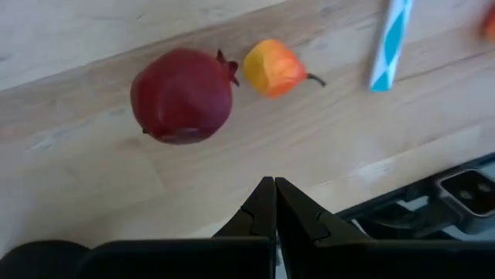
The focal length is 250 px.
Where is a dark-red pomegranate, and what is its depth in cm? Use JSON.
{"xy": [181, 90], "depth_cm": 10.4}
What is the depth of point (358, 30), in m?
0.152
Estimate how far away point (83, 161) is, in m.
0.150
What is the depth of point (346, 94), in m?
0.172
